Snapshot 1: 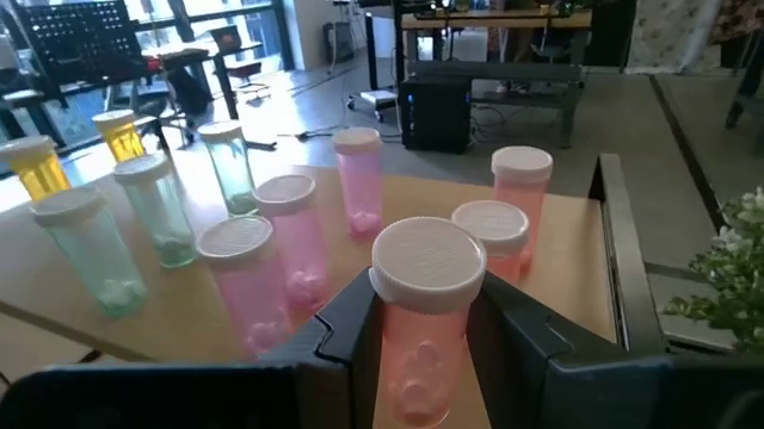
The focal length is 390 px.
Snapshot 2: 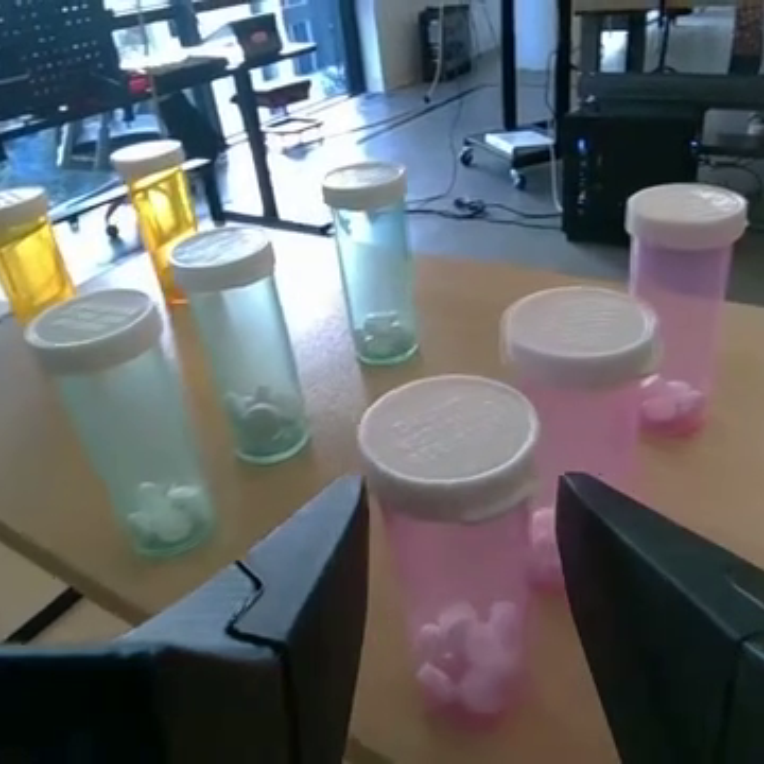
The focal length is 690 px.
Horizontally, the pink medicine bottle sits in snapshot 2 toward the right.
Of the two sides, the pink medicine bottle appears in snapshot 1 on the left.
